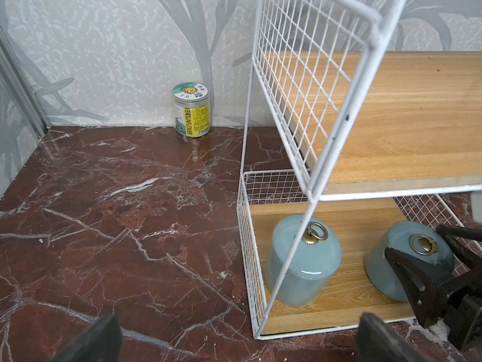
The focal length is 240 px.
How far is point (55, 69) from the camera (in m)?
0.50
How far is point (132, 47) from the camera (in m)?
0.49
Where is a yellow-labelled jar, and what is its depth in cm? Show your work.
Position in the image: (191, 111)
Endpoints: (174, 110), (210, 109)
Apparent size = √((210 - 174)² + (110 - 109)²) = 36 px
Actual size ≈ 7.7 cm
Distance from the camera = focal length · actual size / apparent size = 240 · 7.7 / 36 = 51.3 cm
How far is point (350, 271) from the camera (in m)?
0.36
